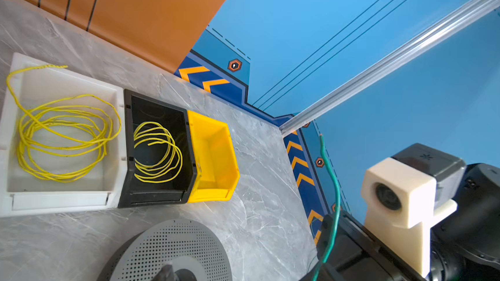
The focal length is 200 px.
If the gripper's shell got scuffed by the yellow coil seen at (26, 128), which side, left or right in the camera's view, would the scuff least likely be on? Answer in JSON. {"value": "right"}
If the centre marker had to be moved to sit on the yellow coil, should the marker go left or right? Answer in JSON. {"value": "left"}
